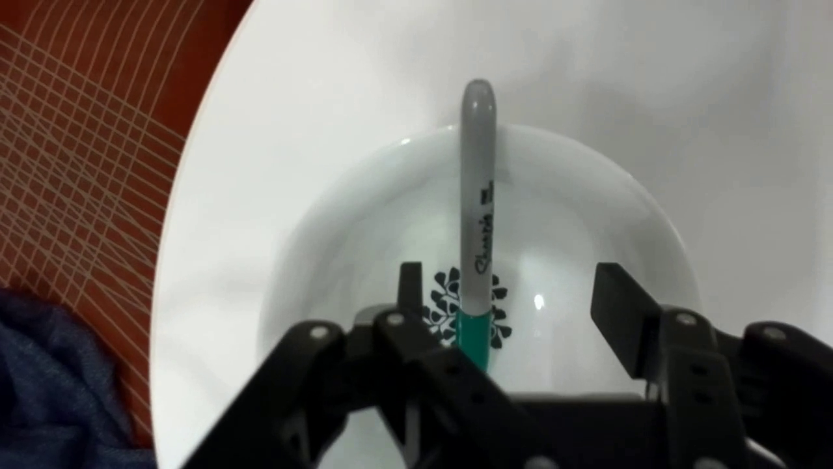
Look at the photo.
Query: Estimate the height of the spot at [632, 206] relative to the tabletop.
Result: Its height is 6.3 cm.
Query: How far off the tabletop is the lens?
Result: The camera is at 21.6 cm.
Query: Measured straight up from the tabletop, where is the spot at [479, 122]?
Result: It's 7.7 cm up.
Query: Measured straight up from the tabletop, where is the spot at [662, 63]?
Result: Its height is 0.0 cm.
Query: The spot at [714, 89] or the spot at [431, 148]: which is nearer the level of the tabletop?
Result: It's the spot at [714, 89].
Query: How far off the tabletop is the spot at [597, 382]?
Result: It's 3.1 cm up.
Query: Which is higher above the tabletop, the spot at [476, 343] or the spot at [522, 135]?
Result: It's the spot at [522, 135].
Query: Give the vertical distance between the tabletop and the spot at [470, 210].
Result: It's 6.2 cm up.
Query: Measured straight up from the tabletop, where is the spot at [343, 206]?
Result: It's 5.8 cm up.
